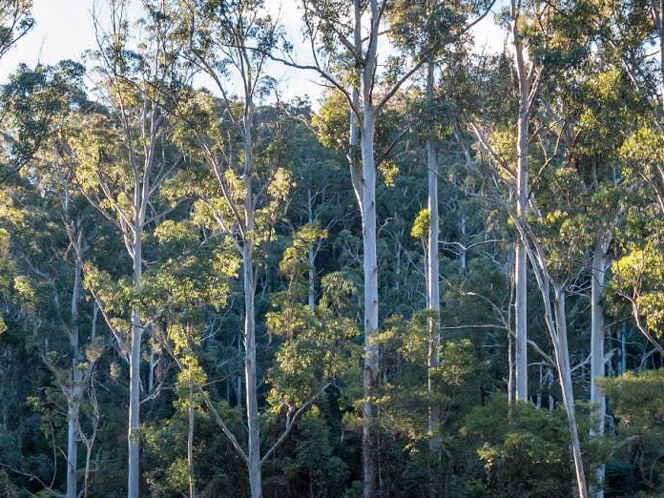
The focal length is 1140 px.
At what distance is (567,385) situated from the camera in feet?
75.5

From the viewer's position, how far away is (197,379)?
3412 cm

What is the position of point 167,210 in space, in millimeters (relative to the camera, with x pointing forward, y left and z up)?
(44245, 6420, 1508)

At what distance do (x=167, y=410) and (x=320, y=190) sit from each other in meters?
17.8

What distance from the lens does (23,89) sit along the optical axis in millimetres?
33525

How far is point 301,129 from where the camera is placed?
5835 centimetres

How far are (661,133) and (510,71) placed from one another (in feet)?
17.5

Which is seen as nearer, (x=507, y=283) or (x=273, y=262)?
(x=507, y=283)

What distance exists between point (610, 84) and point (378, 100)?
7.03 m

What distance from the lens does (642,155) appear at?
3026 cm

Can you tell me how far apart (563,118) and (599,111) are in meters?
1.04

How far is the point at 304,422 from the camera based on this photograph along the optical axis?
3704cm

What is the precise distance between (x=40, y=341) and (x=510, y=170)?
949 inches

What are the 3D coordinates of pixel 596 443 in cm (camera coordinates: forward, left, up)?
(2685, -587, -436)

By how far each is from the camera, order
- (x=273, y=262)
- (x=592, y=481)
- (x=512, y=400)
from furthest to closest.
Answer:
(x=273, y=262) > (x=512, y=400) > (x=592, y=481)

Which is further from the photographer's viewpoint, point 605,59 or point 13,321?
point 13,321

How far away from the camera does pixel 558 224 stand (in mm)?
24255

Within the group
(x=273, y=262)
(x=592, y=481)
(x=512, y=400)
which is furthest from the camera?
(x=273, y=262)

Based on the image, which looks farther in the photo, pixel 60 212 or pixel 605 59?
pixel 60 212

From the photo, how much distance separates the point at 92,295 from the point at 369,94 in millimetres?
16329

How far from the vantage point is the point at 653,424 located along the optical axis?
3418 centimetres

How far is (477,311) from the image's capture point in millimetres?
45243

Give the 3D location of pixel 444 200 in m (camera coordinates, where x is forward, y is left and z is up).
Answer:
(60.89, -5.72, 2.51)
